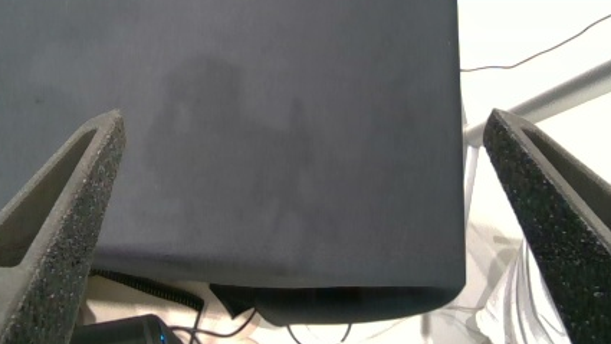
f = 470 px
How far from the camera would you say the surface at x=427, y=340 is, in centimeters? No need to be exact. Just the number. 124
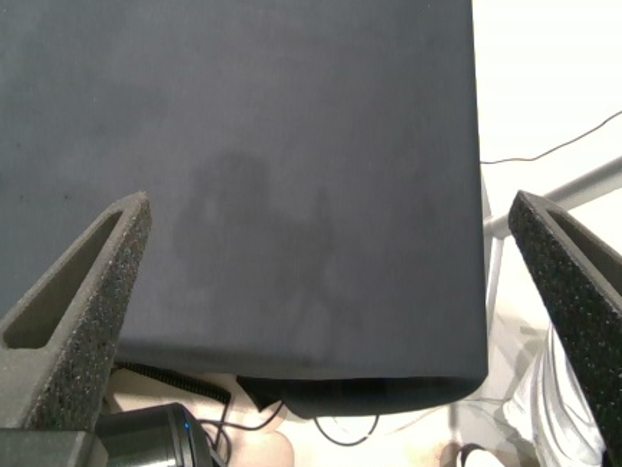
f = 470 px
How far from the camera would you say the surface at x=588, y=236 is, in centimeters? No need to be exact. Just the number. 11
